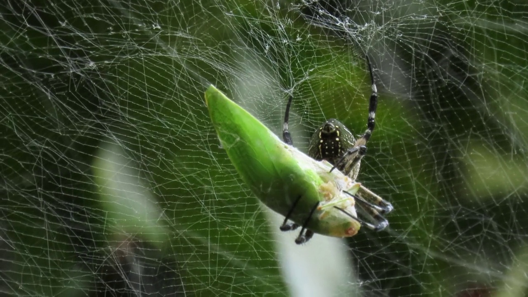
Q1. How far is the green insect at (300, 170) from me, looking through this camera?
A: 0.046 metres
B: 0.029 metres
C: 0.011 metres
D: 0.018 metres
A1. A

